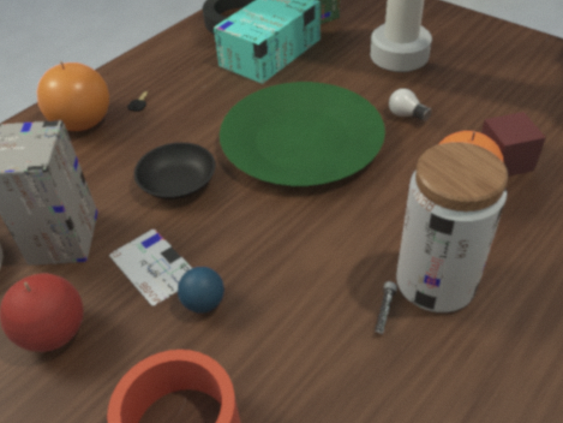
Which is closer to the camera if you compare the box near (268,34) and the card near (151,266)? the card
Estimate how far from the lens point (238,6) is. roughly 97.0 cm
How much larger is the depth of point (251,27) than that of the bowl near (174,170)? roughly 10.8 cm
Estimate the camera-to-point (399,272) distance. roughly 56.1 cm
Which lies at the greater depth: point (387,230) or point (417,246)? point (387,230)
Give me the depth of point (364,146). roughly 70.4 cm
